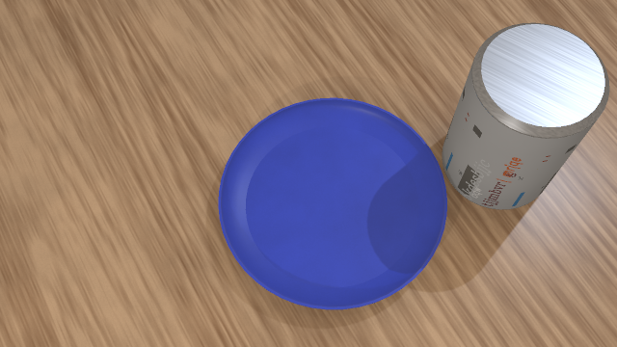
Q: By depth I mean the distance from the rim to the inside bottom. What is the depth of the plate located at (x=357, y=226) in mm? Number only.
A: 12
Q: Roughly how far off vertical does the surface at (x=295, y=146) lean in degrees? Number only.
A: 90
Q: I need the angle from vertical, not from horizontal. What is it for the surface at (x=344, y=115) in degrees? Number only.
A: 62
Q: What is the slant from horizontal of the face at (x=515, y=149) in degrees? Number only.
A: 90
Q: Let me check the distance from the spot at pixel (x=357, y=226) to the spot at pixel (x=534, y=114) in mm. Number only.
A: 140
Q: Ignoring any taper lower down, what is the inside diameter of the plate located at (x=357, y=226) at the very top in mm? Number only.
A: 146
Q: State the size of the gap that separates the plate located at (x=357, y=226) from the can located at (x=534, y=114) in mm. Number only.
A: 5
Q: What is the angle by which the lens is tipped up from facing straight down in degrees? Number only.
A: 25
